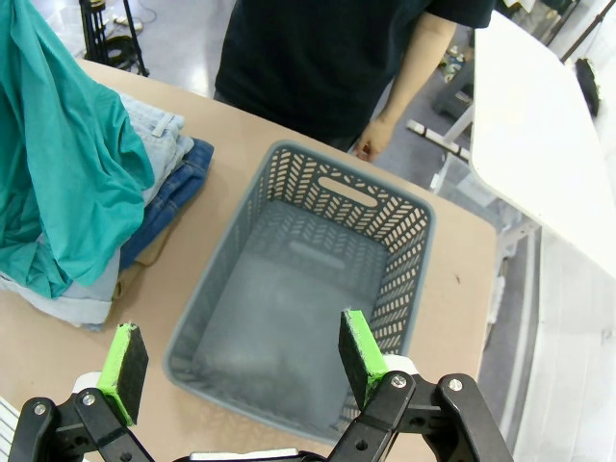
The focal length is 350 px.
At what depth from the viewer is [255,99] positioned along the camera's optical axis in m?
0.656

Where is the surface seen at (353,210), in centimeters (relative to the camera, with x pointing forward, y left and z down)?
(47.9, -6.4, -3.9)

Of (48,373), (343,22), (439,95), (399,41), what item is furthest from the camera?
(439,95)

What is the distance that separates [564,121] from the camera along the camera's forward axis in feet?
2.950

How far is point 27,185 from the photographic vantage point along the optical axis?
27.3 cm

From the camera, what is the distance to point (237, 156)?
0.537 m

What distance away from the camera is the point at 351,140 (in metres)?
0.743

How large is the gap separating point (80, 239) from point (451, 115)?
2.283 meters

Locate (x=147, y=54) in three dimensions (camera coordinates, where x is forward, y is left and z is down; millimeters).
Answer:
(1744, 964, -1107)

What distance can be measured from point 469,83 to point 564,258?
1180 millimetres

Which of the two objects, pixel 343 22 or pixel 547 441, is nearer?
pixel 343 22

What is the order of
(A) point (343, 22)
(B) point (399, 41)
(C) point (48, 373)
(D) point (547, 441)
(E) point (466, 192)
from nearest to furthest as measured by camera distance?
1. (C) point (48, 373)
2. (A) point (343, 22)
3. (B) point (399, 41)
4. (D) point (547, 441)
5. (E) point (466, 192)

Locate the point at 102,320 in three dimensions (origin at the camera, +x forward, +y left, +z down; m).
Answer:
(0.343, 0.234, 0.093)

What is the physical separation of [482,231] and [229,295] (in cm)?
45.1

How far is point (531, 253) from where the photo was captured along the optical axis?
1729 mm

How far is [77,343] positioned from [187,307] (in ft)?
0.696

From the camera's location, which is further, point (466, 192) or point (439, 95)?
point (439, 95)

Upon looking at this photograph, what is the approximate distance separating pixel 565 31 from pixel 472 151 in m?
2.158

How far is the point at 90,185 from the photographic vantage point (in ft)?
0.926

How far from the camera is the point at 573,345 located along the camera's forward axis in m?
1.200

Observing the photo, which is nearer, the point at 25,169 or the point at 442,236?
the point at 25,169

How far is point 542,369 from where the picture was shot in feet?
4.349

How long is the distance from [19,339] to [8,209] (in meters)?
0.214
